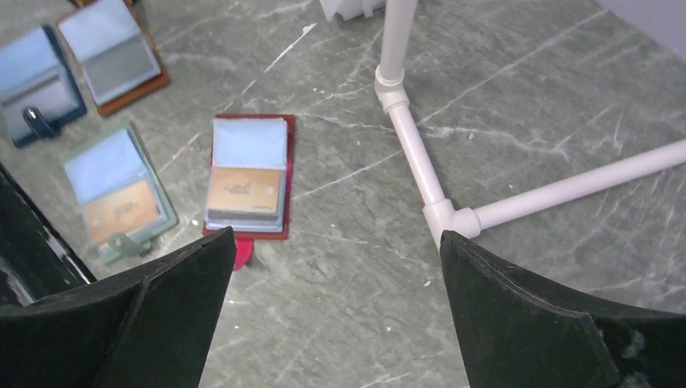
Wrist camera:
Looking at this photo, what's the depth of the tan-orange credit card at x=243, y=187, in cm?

About 42.5cm

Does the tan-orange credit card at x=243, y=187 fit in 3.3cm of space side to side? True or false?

False

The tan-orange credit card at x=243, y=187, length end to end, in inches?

About 3.5in

